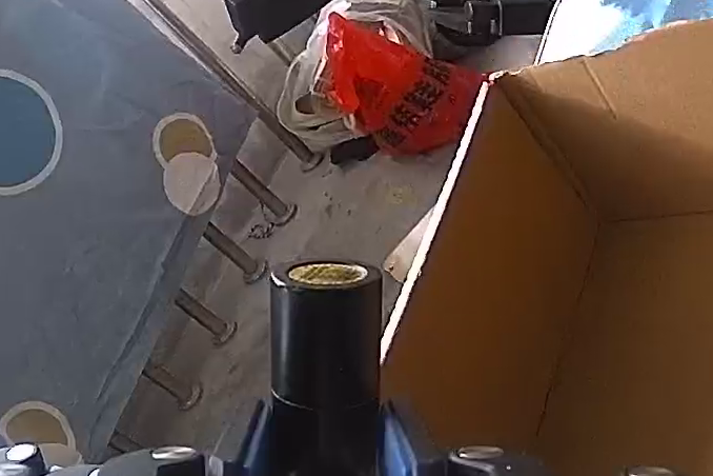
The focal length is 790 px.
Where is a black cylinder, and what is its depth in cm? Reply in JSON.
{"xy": [323, 304], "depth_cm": 12.3}
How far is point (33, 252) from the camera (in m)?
1.291
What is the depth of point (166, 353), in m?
1.498
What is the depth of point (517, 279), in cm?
36.9
